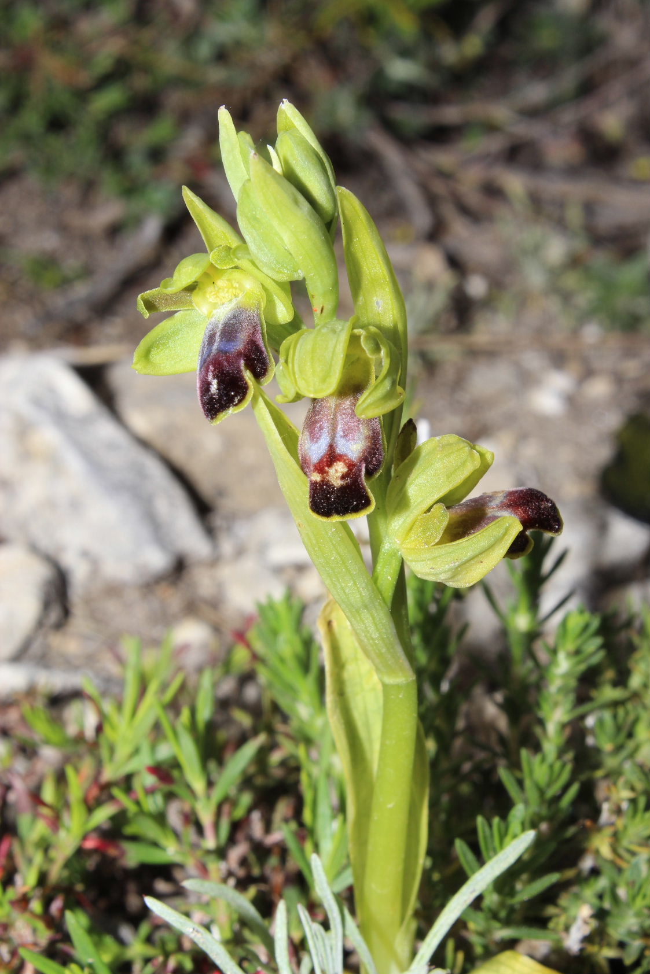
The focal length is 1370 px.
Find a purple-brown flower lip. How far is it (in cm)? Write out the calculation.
Position in the image: (339, 457)
Edge pixels: (337, 395), (341, 517)
Apparent size = sqrt((341 - 337)**2 + (517 - 395)**2) = 122 px
True size ~ 1.4 cm
Distance = focal length * true size / apparent size = 1370 * 1.4 / 122 = 15.7 cm
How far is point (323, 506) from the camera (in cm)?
15.7
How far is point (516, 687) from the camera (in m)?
0.21
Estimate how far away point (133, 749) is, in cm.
20.9
